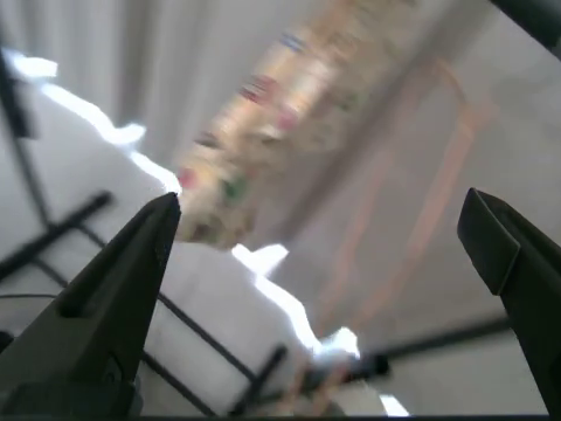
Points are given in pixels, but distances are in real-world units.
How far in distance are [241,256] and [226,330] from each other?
228mm

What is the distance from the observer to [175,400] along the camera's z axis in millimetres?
983

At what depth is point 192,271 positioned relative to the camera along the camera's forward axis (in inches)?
44.53

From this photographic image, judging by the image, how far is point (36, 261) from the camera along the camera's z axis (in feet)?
3.310

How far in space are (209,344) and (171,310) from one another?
14.6 cm

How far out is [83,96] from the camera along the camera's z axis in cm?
122.5

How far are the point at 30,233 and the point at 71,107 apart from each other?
45.0cm

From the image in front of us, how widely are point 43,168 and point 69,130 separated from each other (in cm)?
15.6

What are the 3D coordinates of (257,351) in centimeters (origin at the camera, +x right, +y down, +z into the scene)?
(-6.6, 41.4, 109.1)

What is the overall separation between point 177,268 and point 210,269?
0.100m

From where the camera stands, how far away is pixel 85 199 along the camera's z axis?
1127 mm

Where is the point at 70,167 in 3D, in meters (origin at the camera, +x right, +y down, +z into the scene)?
(-0.640, -0.130, 1.150)

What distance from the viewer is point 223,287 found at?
3.735 ft

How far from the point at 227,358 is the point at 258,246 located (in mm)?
350

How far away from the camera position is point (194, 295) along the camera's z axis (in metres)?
1.104

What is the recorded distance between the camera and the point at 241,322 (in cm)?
111.0

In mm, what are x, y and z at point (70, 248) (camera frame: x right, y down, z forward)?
(-589, 108, 1056)

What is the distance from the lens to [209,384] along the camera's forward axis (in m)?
1.023
